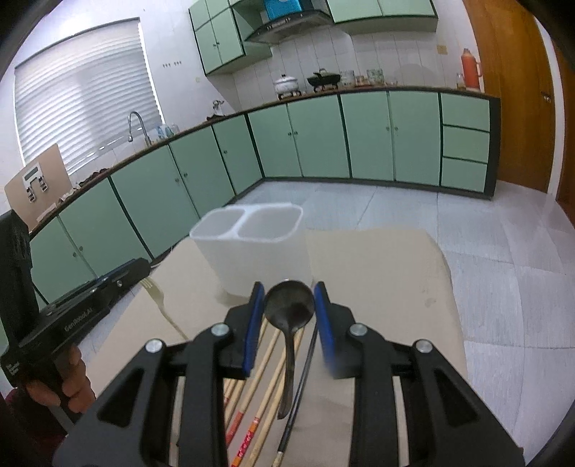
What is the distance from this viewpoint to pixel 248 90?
7.509 ft

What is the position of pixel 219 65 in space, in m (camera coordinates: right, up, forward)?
(-0.752, 1.825, 1.749)

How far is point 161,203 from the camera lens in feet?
4.539

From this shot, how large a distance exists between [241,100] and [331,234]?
274.9cm

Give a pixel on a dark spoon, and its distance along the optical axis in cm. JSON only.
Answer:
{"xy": [289, 305], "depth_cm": 12.5}

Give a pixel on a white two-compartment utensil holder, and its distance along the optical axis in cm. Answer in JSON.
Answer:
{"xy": [251, 244], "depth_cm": 25.1}

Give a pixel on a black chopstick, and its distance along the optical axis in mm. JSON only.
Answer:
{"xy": [299, 392], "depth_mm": 199}

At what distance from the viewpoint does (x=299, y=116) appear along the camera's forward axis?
1.662 metres

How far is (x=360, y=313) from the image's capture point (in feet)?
0.886

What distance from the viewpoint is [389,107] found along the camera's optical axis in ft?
4.070

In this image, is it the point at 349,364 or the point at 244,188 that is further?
the point at 244,188

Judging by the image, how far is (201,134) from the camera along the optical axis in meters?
1.553

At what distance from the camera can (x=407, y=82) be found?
1397 millimetres

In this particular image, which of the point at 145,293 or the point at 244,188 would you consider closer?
the point at 145,293

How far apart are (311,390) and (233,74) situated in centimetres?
310.6

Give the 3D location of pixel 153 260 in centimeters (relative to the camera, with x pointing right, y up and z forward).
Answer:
(-101.9, -18.7, 141.3)

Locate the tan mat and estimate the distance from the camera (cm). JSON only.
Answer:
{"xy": [377, 287], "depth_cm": 29.7}

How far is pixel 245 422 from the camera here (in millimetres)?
177

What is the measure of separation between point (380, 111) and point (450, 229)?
934 mm

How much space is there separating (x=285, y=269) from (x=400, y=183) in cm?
162.4

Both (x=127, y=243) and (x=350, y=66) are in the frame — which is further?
(x=350, y=66)
